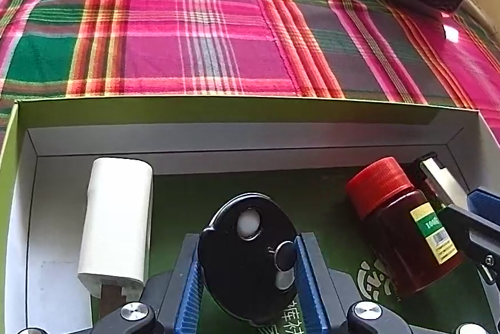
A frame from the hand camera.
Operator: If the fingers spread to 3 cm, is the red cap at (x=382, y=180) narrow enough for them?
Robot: Yes.
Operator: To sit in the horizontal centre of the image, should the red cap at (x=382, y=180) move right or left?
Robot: Left.
